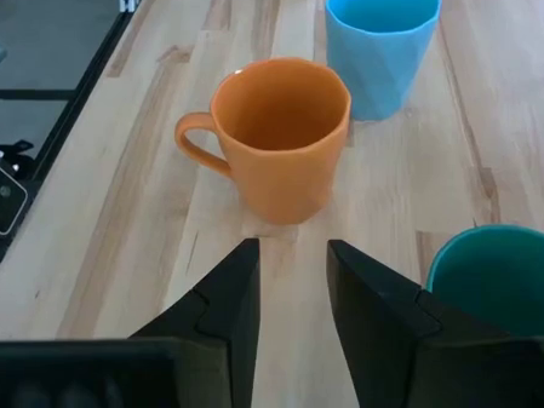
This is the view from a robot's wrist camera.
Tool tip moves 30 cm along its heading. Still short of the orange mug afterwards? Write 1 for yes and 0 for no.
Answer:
0
